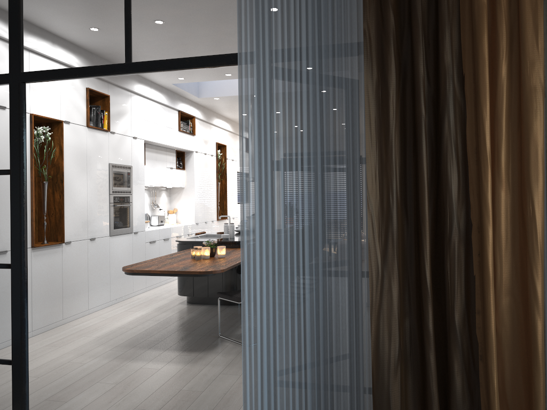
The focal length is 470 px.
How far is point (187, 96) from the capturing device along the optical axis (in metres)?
8.81

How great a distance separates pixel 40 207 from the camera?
18.4 feet

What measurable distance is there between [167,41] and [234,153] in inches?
375

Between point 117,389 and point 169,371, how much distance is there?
0.49 meters

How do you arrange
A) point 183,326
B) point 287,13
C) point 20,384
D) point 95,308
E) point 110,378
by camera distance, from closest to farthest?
1. point 287,13
2. point 20,384
3. point 110,378
4. point 183,326
5. point 95,308

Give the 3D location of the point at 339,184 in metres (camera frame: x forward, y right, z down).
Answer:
(1.89, 0.26, -0.03)

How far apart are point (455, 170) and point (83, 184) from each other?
521cm

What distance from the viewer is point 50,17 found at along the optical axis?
8.30 ft

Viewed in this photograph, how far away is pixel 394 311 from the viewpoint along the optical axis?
1.71 m

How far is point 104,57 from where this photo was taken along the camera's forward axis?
2.45 meters

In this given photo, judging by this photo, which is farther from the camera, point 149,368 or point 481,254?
point 149,368

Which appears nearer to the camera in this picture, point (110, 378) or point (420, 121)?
point (420, 121)

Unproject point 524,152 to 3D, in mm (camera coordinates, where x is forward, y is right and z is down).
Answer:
(1682, 891, -141)

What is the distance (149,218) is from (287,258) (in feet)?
22.2

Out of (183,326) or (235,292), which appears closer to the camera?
(235,292)

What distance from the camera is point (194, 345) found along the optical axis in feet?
15.3

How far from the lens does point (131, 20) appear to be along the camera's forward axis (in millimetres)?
2419

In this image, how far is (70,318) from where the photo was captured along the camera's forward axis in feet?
18.6

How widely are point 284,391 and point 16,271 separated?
1.61 metres

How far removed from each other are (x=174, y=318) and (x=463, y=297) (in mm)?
4587

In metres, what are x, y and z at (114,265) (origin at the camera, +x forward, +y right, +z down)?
(6.59, -2.22, 1.02)

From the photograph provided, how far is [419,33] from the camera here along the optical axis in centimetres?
173

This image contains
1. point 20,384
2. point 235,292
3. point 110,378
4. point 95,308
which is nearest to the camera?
point 20,384
